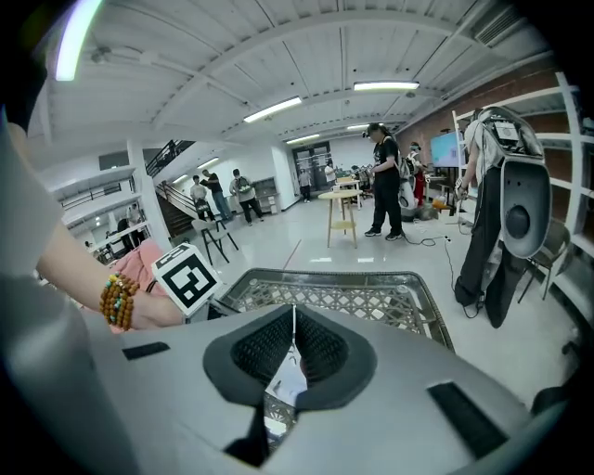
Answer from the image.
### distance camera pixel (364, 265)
Approximately 1.47 meters

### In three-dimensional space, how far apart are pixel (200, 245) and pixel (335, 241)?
Approximately 3.11 meters

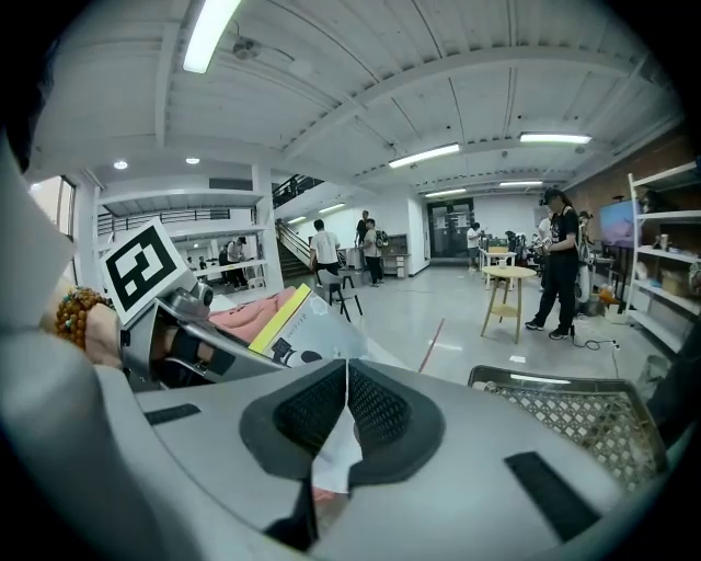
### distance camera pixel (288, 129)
Approximately 1.92 meters

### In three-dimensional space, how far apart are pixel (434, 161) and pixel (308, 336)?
Approximately 4.56 meters

